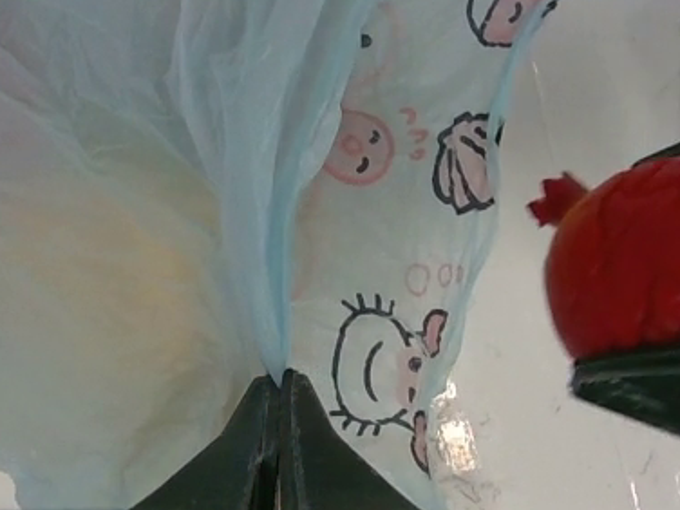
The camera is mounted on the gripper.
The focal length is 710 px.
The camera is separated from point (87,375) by 289 mm.
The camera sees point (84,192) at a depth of 288 mm.
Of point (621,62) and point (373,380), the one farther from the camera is point (621,62).
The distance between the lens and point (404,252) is 291 mm.
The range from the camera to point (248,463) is 94 mm.
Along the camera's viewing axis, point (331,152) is 294 mm out.
